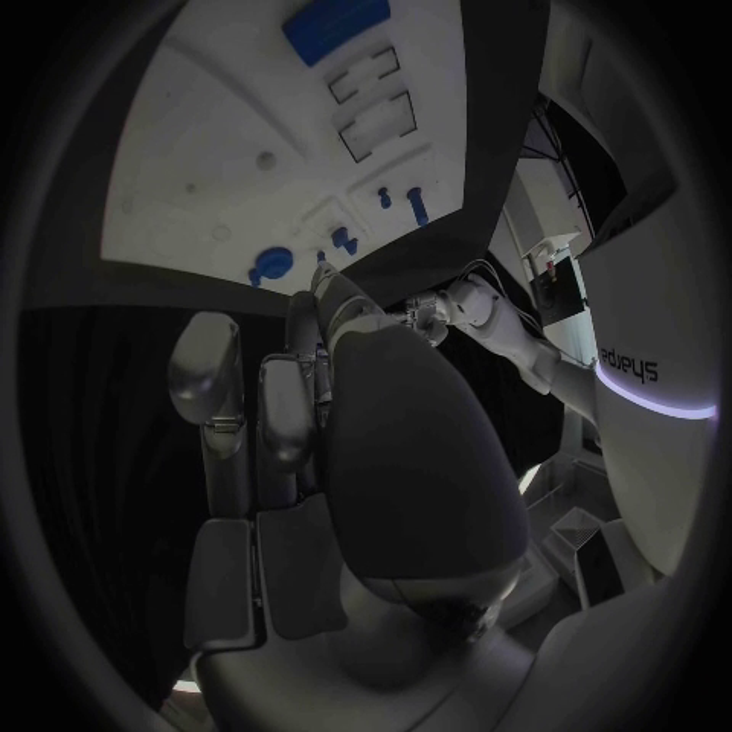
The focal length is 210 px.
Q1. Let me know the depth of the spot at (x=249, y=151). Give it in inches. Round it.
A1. About 5 in from the camera.

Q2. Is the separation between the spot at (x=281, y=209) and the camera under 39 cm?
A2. yes

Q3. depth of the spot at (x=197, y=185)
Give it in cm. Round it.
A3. Approximately 12 cm.

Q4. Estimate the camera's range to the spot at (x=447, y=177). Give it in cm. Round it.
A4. Looks like 23 cm.

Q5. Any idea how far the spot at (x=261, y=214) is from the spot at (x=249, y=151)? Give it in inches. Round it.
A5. That's roughly 3 in.

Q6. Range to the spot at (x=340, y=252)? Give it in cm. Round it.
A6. That's 34 cm.

